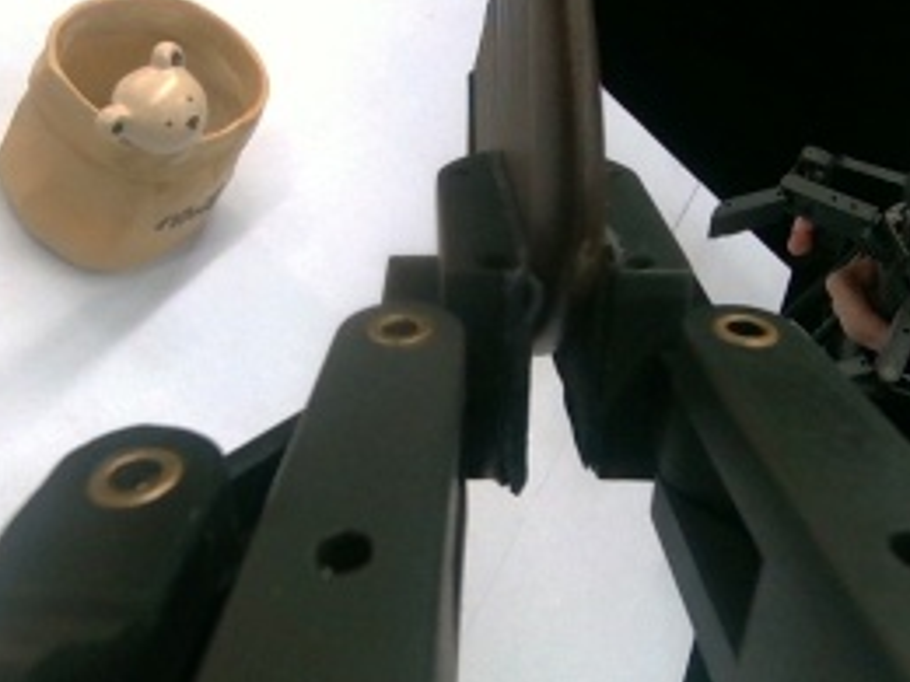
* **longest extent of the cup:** 10.6 centimetres
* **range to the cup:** 24.4 centimetres
